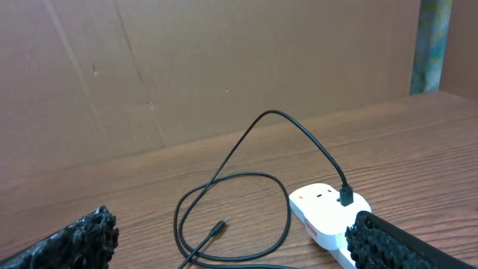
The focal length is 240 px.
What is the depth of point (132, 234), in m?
0.371
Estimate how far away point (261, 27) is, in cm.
55.3
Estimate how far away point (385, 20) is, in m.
0.565
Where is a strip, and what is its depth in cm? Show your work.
Pixel: (321, 209)
Edges: (314, 240), (359, 195)
Size in pixels = √((359 − 314)² + (240 − 195)²) = 64 px
Actual size ≈ 7.1 cm
Depth = focal length × actual size ÷ size in pixels = 240 × 7.1 ÷ 64 = 26.6 cm
